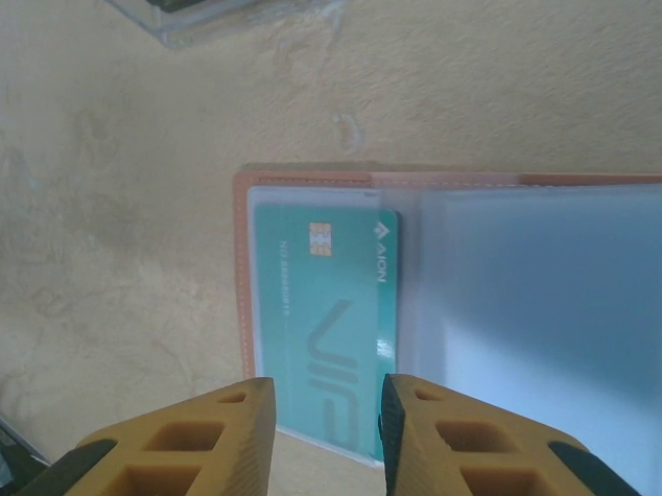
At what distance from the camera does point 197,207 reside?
17.8 cm

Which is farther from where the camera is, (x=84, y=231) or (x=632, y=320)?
(x=84, y=231)

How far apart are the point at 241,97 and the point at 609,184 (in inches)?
4.85

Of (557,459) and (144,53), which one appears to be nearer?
(557,459)

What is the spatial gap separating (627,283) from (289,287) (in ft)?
0.328

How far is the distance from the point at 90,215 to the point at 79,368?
0.347 ft

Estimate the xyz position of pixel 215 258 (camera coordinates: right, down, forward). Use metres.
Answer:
(-0.050, 0.005, 0.178)

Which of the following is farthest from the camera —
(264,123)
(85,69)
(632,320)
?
(85,69)

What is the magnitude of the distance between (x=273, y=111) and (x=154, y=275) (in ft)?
0.349

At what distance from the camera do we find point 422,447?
0.063 m

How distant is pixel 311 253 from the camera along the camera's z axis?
14.2 centimetres

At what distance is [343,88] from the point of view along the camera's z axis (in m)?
0.134

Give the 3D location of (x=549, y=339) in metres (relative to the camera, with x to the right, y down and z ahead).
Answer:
(0.056, 0.024, 0.106)

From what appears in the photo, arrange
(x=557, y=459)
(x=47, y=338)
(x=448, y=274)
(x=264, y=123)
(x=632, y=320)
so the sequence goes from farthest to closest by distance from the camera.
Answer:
(x=47, y=338) → (x=264, y=123) → (x=448, y=274) → (x=632, y=320) → (x=557, y=459)

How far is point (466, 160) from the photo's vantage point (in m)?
0.118

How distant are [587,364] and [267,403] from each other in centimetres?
7.9

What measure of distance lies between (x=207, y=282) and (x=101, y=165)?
8.9 centimetres

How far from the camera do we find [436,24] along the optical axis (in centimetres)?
11.5

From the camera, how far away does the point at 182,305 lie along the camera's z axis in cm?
19.6

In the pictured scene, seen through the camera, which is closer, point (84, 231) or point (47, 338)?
point (84, 231)

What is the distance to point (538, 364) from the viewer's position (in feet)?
0.355

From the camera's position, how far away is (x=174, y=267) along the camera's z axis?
0.194 metres

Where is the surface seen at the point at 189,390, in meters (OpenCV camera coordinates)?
(-0.071, 0.071, 0.205)
